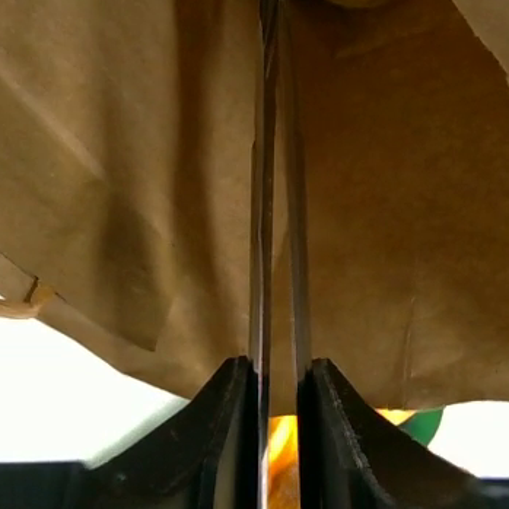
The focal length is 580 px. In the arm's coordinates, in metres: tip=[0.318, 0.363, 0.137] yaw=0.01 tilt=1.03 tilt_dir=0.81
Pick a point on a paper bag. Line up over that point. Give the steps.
Paper bag: at (32, 80)
Where the gripper would land: (168, 310)
Error right in the image: about -0.026 m
Error up in the image: about 0.068 m
Image right, in the arm's axes = (cos(yaw), sin(yaw)) = (cos(0.01), sin(0.01)) = (1.000, 0.010)
Image up, in the arm's axes = (-sin(yaw), cos(yaw)) = (-0.010, 1.000)
Move = error right * image right + error up * image up = -0.026 * (1.000, 0.010) + 0.068 * (-0.010, 1.000) = (-0.027, 0.068) m
Target = tip + move = (0.318, 0.363) + (-0.027, 0.068) = (0.291, 0.431) m
Distance to move = sqrt((-0.027)^2 + 0.068^2) = 0.073 m
Already lined up (within 0.02 m)? 0.073 >= 0.02, so no
